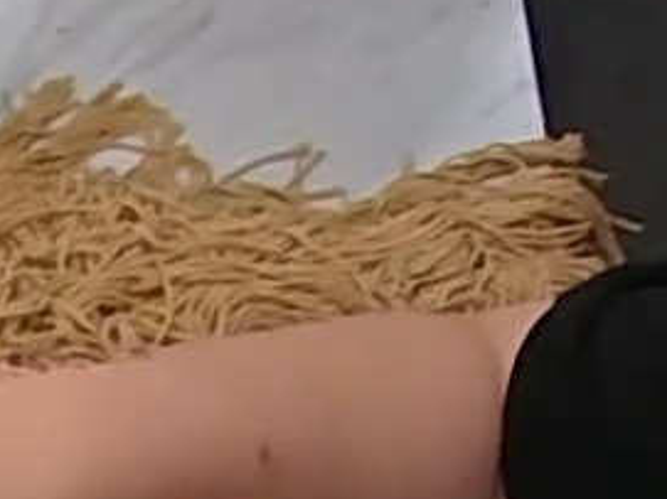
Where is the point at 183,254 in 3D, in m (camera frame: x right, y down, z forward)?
(-0.051, 0.002, 0.510)

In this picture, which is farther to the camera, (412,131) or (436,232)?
(412,131)

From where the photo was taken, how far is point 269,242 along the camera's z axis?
1.743 feet

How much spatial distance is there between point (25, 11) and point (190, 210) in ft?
0.630

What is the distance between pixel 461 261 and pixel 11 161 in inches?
7.48

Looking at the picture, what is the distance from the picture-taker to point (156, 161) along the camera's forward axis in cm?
61.5

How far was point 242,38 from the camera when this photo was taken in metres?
0.686

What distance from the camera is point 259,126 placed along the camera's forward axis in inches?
24.80

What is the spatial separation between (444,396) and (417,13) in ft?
1.172

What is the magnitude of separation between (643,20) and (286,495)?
25.38 inches

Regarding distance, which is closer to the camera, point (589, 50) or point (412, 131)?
point (412, 131)

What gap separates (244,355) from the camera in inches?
13.26

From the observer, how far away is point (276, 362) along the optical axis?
34.0cm

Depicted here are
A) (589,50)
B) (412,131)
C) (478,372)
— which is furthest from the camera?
(589,50)

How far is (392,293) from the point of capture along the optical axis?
0.523 metres

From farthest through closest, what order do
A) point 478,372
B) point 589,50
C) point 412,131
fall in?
point 589,50 → point 412,131 → point 478,372

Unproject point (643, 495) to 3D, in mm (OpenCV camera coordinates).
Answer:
(81, 64, 394)

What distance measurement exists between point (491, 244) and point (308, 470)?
24.9 cm

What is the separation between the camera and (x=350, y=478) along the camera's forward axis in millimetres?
328

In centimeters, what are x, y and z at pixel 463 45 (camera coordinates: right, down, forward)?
(5.8, -9.1, 67.2)

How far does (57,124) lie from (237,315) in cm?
18.4

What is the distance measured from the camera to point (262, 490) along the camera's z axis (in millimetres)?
301

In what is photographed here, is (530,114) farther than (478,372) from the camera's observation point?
Yes
